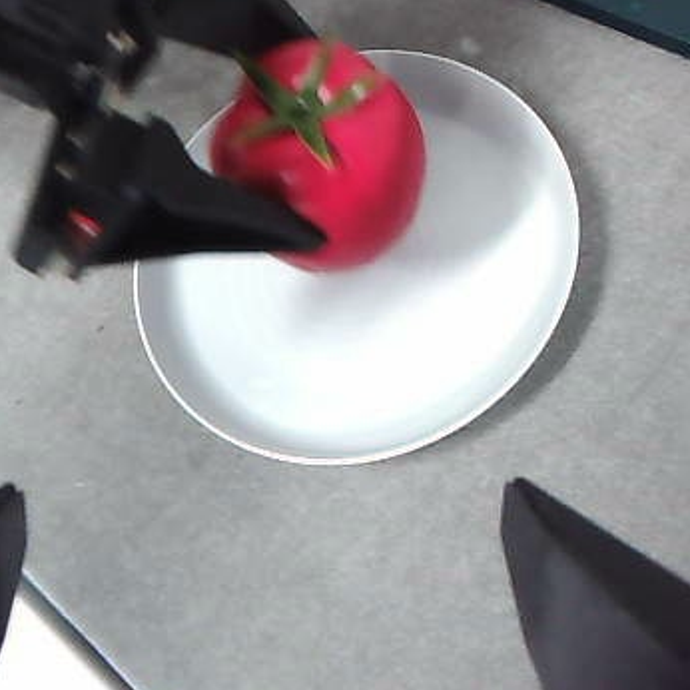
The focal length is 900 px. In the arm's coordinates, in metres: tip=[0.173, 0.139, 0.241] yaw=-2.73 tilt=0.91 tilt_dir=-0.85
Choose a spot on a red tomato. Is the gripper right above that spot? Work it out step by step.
Red tomato: at (320, 132)
Where the gripper would land: (495, 668)
Error right in the image ≈ -0.025 m
Error up in the image ≈ 0.154 m
Image right, in the arm's axes = (cos(yaw), sin(yaw)) = (cos(-2.73), sin(-2.73)) = (-0.916, -0.400)
Image up, in the arm's axes = (-sin(yaw), cos(yaw)) = (0.400, -0.916)
Move = error right × image right + error up × image up = -0.025 × (-0.916, -0.400) + 0.154 × (0.400, -0.916) = (0.085, -0.131) m
New position = tip + move = (0.173, 0.139) + (0.085, -0.131) = (0.258, 0.008) m
Distance to move = √(0.085² + (-0.131)²) = 0.156 m
Lined up (within 0.02 m)? 0.156 ≥ 0.02, so no
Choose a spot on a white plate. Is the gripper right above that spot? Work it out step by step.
White plate: at (359, 365)
Where the gripper would land: (495, 668)
Error right in the image ≈ -0.039 m
Error up in the image ≈ 0.112 m
Image right, in the arm's axes = (cos(yaw), sin(yaw)) = (cos(-2.73), sin(-2.73)) = (-0.916, -0.400)
Image up, in the arm's axes = (-sin(yaw), cos(yaw)) = (0.400, -0.916)
Move = error right × image right + error up × image up = -0.039 × (-0.916, -0.400) + 0.112 × (0.400, -0.916) = (0.081, -0.087) m
New position = tip + move = (0.173, 0.139) + (0.081, -0.087) = (0.254, 0.052) m
Distance to move = √(0.081² + (-0.087)²) = 0.119 m
Lined up (within 0.02 m)? 0.119 ≥ 0.02, so no
